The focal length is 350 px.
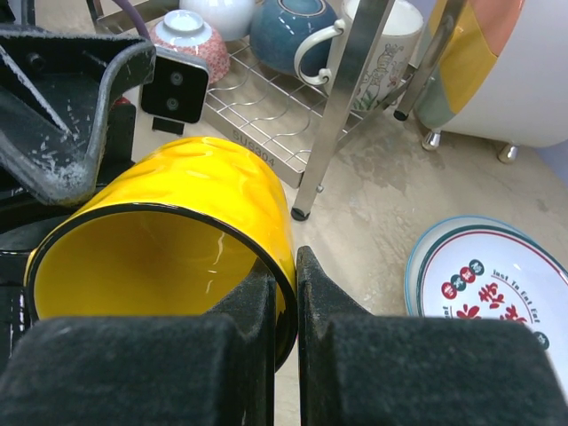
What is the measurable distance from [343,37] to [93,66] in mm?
324

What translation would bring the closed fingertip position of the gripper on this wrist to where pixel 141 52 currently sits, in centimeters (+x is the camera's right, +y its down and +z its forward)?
(-7.5, -10.0, 2.7)

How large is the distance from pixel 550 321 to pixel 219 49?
0.507 metres

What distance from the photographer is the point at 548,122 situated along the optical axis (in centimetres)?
43.1

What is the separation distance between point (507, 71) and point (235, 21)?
1.190ft

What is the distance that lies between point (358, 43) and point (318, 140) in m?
0.103

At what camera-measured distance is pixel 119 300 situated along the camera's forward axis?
14.4 centimetres

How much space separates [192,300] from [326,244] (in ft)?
0.865

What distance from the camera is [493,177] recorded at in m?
0.516

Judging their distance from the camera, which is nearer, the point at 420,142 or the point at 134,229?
the point at 134,229

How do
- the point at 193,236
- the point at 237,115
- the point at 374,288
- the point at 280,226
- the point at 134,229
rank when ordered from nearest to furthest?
the point at 280,226 → the point at 134,229 → the point at 193,236 → the point at 374,288 → the point at 237,115

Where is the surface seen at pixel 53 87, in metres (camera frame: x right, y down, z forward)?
(-0.100, -0.055, 0.145)

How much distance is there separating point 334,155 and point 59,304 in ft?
1.366

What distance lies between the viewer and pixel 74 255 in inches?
4.74

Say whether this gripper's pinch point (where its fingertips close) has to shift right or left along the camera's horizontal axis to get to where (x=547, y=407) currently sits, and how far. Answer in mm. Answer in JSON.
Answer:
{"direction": "right", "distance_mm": 23}

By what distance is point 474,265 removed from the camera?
15.27 inches

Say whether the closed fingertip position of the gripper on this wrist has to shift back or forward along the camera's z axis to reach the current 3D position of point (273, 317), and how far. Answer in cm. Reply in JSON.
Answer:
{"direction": "back", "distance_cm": 3.7}

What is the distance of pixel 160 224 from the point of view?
0.543 ft

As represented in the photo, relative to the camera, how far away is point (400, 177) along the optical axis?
19.23 inches

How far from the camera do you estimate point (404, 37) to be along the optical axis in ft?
1.280

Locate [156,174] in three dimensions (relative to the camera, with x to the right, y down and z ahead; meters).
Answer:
(-0.043, -0.014, 0.113)

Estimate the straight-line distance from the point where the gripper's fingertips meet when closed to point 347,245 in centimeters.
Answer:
28.0

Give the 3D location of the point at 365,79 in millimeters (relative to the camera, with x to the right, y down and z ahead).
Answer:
(93, -171, 429)

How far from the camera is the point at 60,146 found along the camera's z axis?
0.119 metres

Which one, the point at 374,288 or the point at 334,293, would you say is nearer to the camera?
the point at 334,293

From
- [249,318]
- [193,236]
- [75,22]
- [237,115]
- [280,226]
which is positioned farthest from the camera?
[75,22]

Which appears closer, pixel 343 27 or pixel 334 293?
pixel 334 293
